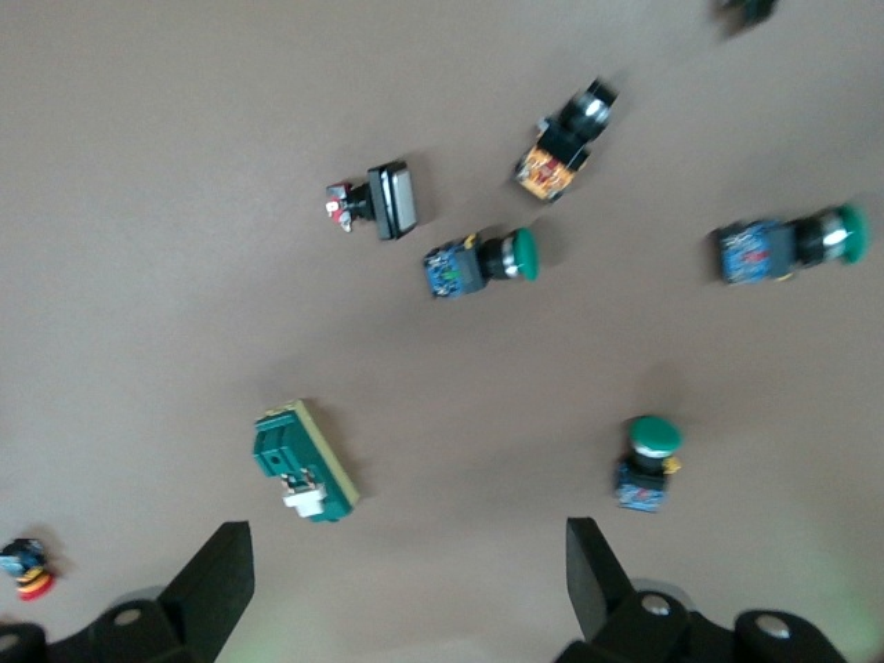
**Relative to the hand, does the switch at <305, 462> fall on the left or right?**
left

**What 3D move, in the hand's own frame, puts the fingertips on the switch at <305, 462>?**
left by 111 mm, down by 90 mm, forward by 305 mm

